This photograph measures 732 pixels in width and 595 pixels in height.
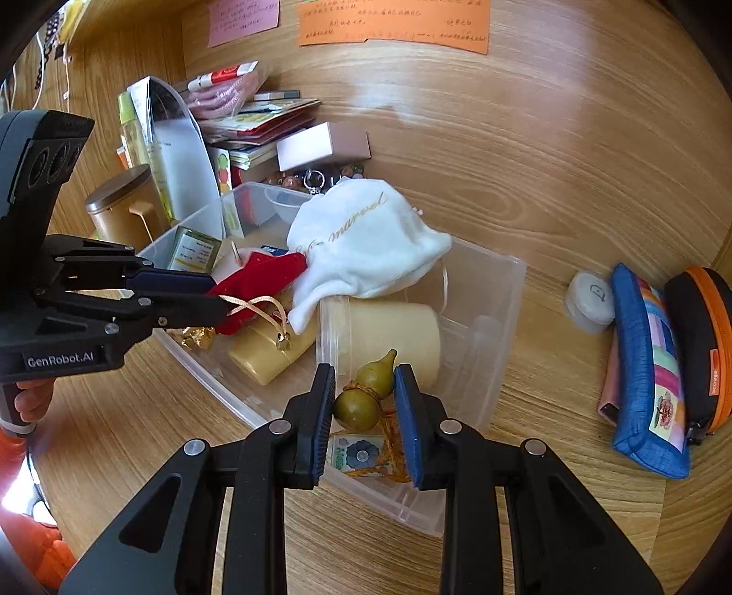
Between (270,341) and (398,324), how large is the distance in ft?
0.273

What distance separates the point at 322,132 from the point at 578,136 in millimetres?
229

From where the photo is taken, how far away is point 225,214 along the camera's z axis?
0.772 feet

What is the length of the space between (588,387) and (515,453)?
179mm

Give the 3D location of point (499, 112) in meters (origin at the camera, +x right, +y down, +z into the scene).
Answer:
(0.120, -0.167, 0.184)

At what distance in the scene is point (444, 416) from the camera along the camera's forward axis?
0.084 m

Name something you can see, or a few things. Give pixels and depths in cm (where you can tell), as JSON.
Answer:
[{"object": "orange-rimmed black case", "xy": [705, 339]}, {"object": "small olive gourd charm", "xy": [362, 398], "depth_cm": 10.7}, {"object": "white drawstring bag", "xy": [362, 238], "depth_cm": 13.8}, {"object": "blue pencil case", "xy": [650, 366]}, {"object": "wooden-lidded mug", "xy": [124, 206]}]

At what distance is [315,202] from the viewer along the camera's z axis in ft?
0.526

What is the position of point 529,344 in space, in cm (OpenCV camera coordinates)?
(13.8, 3.4, 20.3)

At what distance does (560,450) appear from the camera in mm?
142

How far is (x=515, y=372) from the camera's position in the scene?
187mm

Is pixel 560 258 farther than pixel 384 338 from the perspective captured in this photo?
Yes

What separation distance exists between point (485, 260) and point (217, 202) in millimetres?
224

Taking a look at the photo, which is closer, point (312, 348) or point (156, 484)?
point (156, 484)

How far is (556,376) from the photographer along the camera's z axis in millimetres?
182

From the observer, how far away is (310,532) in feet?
0.384

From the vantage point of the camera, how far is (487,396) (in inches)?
3.95

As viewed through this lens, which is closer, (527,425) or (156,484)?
(156,484)
